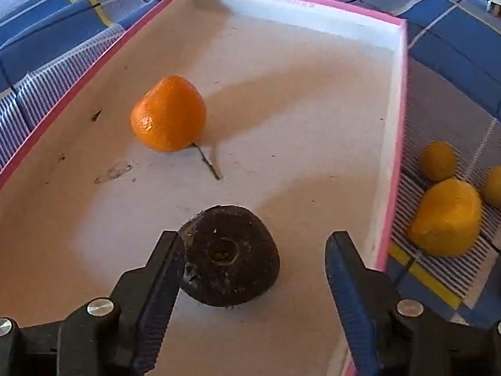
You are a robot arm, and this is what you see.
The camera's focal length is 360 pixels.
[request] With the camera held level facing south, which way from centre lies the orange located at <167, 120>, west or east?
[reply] east
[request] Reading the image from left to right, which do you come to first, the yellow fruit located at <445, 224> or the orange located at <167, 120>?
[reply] the orange
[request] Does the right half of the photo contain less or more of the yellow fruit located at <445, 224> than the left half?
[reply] more
